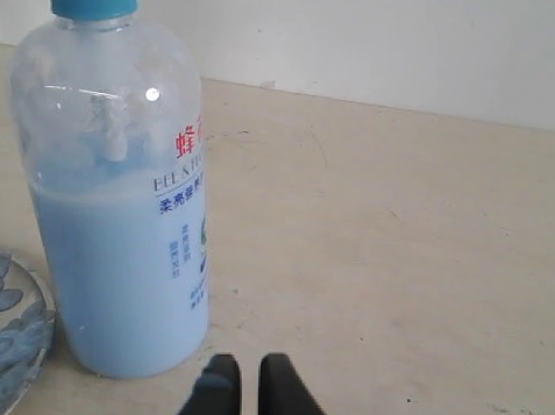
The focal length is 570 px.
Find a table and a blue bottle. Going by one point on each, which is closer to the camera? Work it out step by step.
Table: at (445, 242), depth ≈ 42.0 cm
Blue bottle: at (119, 242), depth ≈ 26.3 cm
Compare the depths: 26.3 < 42.0
Closer to the camera: blue bottle
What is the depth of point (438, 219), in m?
0.445
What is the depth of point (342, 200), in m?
0.466
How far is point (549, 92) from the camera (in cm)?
54.1
